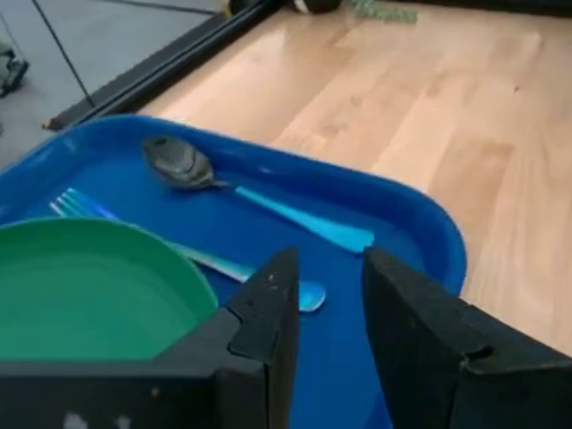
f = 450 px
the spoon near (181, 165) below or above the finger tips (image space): above
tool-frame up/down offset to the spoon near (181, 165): 4cm down
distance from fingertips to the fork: 28cm
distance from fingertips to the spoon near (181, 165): 27cm
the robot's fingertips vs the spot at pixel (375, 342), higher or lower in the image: higher
